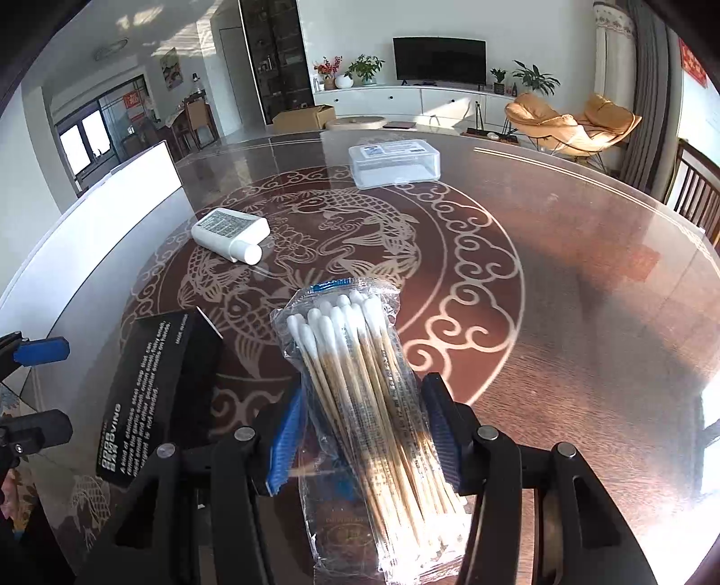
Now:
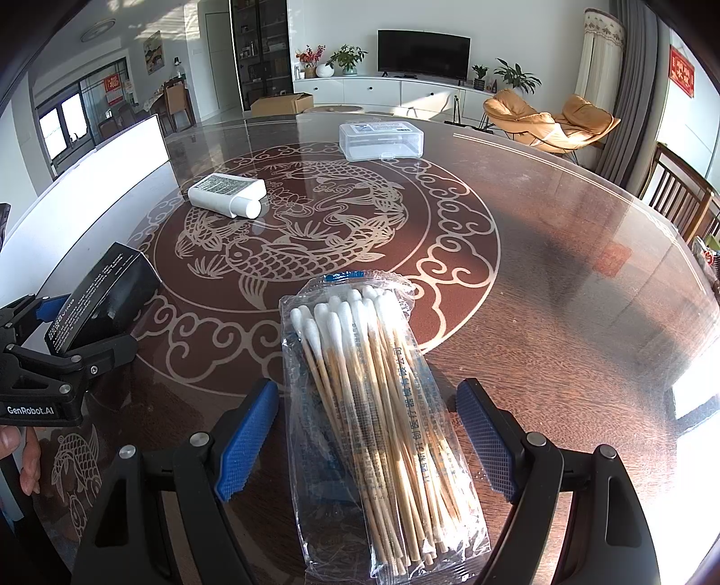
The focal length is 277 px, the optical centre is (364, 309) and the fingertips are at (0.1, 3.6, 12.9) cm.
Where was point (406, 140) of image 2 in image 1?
[422, 161]
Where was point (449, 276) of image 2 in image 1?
[463, 338]
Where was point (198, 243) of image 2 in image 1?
[199, 291]
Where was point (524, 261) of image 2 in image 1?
[551, 309]
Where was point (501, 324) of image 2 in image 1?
[518, 398]
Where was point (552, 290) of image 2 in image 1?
[580, 346]
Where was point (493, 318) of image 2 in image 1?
[509, 391]
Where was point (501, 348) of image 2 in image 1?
[514, 429]
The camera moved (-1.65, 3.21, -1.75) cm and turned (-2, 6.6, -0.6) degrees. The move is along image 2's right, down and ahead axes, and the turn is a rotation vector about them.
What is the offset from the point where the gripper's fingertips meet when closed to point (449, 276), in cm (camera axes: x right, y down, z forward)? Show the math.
Same point in image 1: (463, 338)
Lens distortion: small
Corrected for the turn = (463, 338) rotated by (2, -6.6, 0.6) degrees = (428, 328)
Parallax in y = 328 − 276 = 52 px
Pixels from centre = 328 − 309 = 19 px
Depth = (focal length × move down − pixels from centre × move ahead) / parallax = (277 × 3.21 − 19 × (-1.75)) / 52 = (889.17 − (-33.25)) / 52 = 922.42 / 52 = 17.7 cm
Right of the camera ≈ 5.6 cm
Down from the camera ≈ -2.2 cm
From the fingertips = (right, down, depth) − fingertips = (5.6, -2.2, 17.7) − (0.1, 3.6, 12.9) = (5.5, -5.8, 4.8) cm
Is that point where the fingertips would close? no
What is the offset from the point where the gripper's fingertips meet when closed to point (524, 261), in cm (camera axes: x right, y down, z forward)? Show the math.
Same point in image 1: (551, 309)
Lens distortion: too large to triangulate
Estimated depth ≈ 17.8 cm
Right of the camera ≈ 11.8 cm
Down from the camera ≈ -3.5 cm
From the fingertips = (right, down, depth) − fingertips = (11.8, -3.5, 17.8) − (0.1, 3.6, 12.9) = (11.7, -7.1, 4.9) cm
Is that point where the fingertips would close? no
